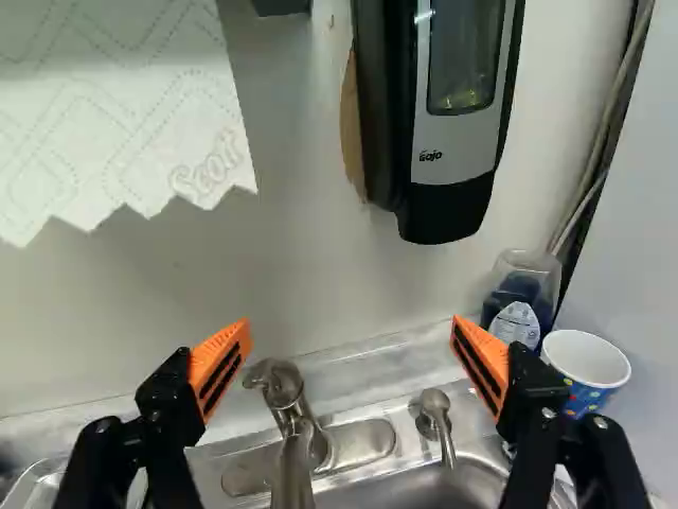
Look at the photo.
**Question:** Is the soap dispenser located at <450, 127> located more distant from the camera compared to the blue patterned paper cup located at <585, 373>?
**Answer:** no

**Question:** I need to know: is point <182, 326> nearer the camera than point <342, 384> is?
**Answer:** yes

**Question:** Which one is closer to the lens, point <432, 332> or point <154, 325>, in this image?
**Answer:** point <154, 325>

